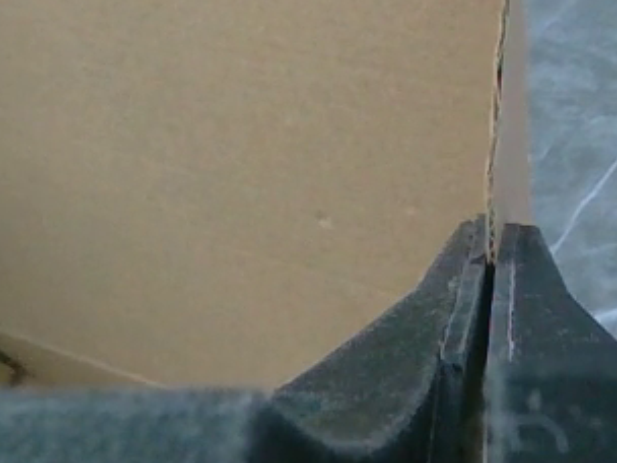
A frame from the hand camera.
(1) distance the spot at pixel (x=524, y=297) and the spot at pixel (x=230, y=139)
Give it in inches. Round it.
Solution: 5 in.
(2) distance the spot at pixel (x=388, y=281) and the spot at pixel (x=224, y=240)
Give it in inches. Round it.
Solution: 2 in.
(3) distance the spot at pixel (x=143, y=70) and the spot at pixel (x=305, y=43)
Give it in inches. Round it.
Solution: 2 in.
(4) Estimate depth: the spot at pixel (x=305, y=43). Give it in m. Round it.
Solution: 0.19 m.
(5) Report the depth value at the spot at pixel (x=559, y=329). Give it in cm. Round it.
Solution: 9 cm.
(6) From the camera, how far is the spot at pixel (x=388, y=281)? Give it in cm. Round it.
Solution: 22 cm.
